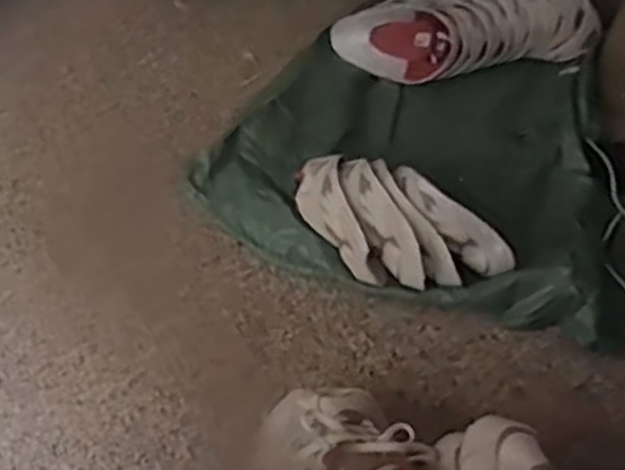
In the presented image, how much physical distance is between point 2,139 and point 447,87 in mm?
816

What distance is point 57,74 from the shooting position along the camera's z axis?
55.48 inches

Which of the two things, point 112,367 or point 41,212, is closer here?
point 112,367

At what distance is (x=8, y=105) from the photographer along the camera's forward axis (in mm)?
1350

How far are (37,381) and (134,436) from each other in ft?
0.530

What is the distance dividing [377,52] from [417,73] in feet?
0.277

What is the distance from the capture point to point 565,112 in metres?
1.394

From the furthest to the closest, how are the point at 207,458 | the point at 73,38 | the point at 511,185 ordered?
the point at 73,38
the point at 511,185
the point at 207,458

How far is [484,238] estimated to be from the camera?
1.145 metres

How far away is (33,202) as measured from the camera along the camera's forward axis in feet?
3.959

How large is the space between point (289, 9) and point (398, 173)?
23.44 inches

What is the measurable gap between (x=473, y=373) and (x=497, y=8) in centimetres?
69.9

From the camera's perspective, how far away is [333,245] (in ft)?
3.799

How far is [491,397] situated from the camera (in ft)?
3.625

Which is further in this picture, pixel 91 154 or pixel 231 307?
pixel 91 154

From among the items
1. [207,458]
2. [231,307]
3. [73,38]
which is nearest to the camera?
[207,458]

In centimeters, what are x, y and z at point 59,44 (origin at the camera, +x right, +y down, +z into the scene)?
(-50.8, -38.5, 145.9)

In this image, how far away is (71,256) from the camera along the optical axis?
1.150m

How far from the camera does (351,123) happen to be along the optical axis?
1346 millimetres

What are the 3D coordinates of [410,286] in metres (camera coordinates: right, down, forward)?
(0.136, 0.075, 1.142)

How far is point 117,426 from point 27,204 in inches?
17.14

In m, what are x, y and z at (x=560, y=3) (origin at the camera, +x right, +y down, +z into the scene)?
(0.436, -0.418, 1.469)

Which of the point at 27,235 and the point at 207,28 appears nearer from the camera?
the point at 27,235
